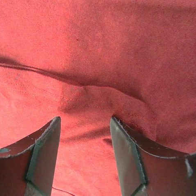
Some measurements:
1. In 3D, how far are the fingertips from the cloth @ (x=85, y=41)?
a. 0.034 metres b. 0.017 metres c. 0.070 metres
c
